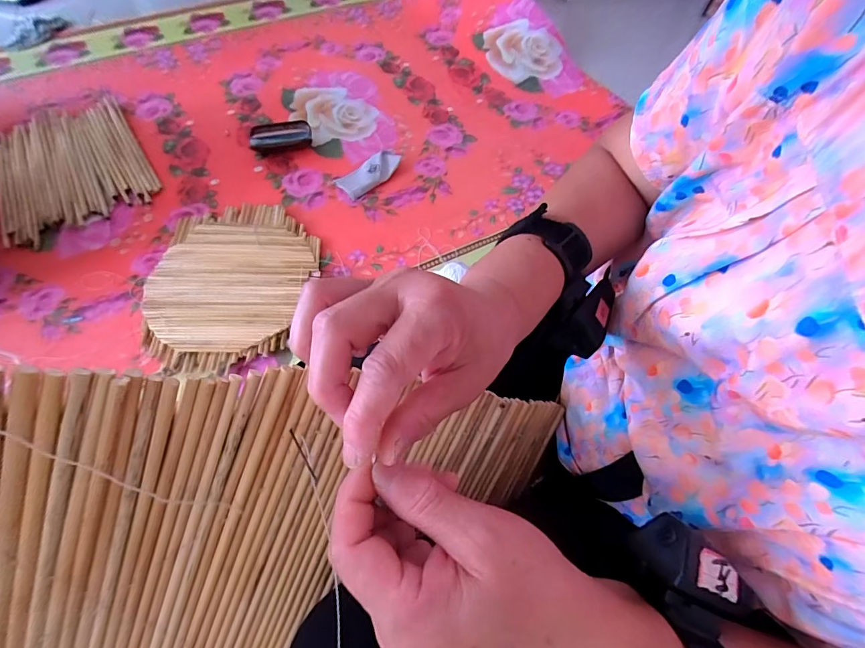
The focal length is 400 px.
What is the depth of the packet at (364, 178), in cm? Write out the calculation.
Edge pixels: (343, 192), (399, 155)
Actual size ≈ 17.2 cm
Size in the image = √((399 − 343)² + (192 − 155)²) = 67 px
Depth = focal length × actual size ÷ size in the image = 400 × 17.2 ÷ 67 = 102.7 cm
